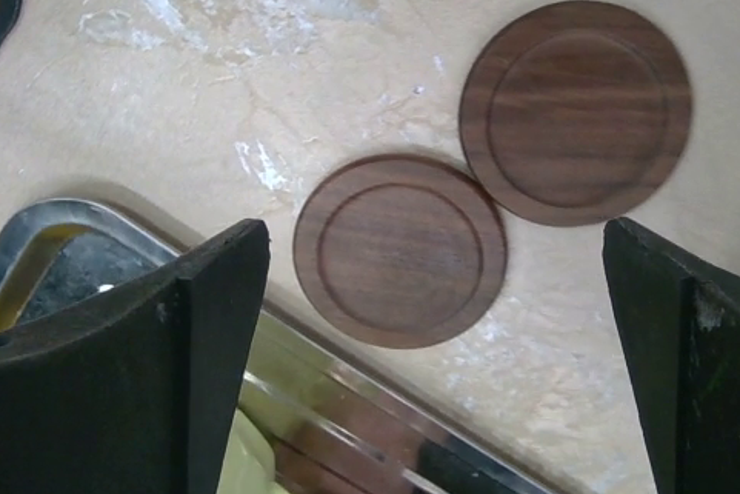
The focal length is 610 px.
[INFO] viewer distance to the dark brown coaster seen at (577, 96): 23.2cm.
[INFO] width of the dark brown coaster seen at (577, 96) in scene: 8.9cm.
